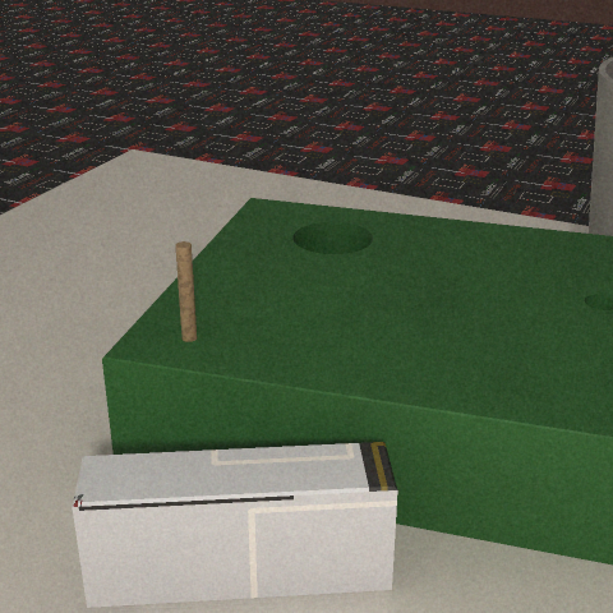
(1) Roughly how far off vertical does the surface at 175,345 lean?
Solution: 89 deg.
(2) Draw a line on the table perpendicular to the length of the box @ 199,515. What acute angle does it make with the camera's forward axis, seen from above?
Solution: 5 deg.
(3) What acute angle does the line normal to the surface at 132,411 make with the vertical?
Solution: 90 deg.
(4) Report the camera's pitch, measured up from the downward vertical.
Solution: 62 deg.
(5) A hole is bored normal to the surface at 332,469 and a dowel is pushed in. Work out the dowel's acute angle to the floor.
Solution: 90 deg.
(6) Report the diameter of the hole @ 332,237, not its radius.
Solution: 33 millimeters.
